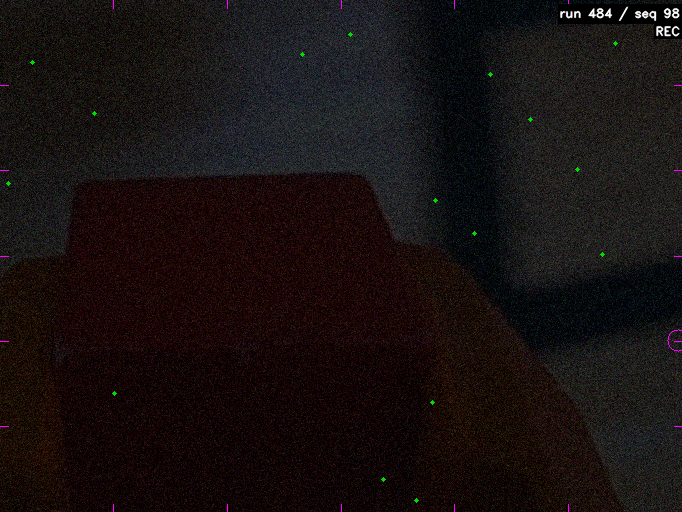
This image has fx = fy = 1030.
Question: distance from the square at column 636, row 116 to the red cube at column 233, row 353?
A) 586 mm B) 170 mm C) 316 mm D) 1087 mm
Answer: B

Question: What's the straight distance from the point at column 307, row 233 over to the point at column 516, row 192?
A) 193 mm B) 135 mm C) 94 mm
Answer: B

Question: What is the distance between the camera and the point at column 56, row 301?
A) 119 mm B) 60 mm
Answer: A

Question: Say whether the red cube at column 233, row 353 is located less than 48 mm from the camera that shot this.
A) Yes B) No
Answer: B

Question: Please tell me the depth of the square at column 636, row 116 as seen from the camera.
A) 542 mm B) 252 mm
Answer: B

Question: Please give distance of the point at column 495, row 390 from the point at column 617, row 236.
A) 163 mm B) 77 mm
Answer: A

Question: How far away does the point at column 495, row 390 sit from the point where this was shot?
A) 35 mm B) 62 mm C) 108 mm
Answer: C

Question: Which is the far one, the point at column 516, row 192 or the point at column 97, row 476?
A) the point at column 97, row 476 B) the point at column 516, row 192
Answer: B

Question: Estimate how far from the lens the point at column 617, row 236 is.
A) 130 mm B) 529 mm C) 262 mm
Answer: C

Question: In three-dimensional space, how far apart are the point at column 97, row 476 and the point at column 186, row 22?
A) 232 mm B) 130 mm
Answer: B

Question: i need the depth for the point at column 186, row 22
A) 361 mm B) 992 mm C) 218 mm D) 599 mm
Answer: C

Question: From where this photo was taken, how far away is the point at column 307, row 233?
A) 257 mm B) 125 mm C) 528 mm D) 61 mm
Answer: B

